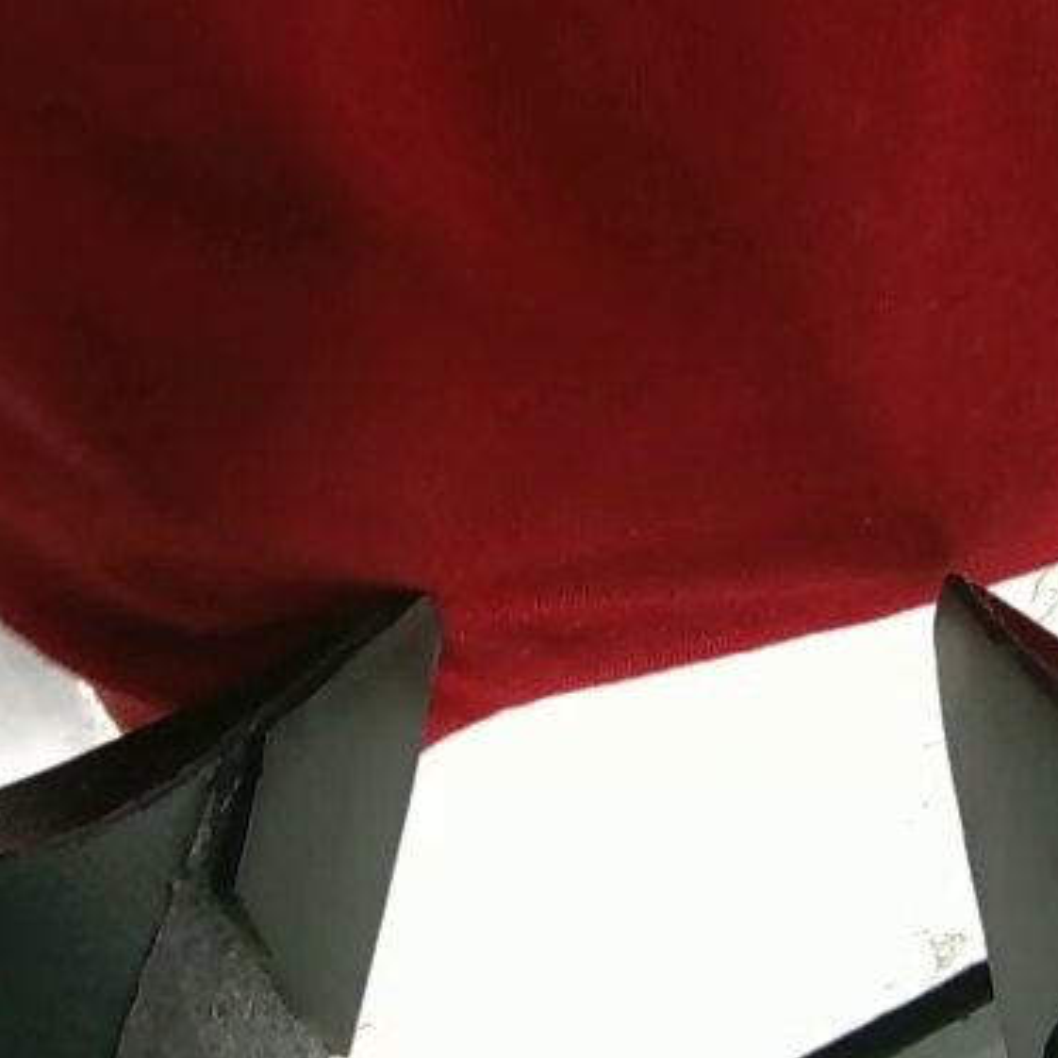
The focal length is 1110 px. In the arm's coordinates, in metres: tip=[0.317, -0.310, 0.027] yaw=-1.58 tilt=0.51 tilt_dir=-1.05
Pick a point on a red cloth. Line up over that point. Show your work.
Red cloth: at (654, 230)
Going straight down, the gripper lands at: (651, 584)
Offset right in the image ~ 0.002 m
Offset up in the image ~ 0.051 m
Image right, in the arm's axes = (cos(yaw), sin(yaw)) = (cos(-1.58), sin(-1.58)) = (-0.009, -1.000)
Image up, in the arm's axes = (-sin(yaw), cos(yaw)) = (1.000, -0.009)
Move = offset right * image right + offset up * image up = 0.002 * (-0.009, -1.000) + 0.051 * (1.000, -0.009) = (0.051, -0.002) m
Target = tip + move = (0.317, -0.310) + (0.051, -0.002) = (0.368, -0.312) m
Distance to move = sqrt(0.051**2 + (-0.002)**2) = 0.051 m
Lined up already (within 0.02 m)? 0.051 >= 0.02, so no
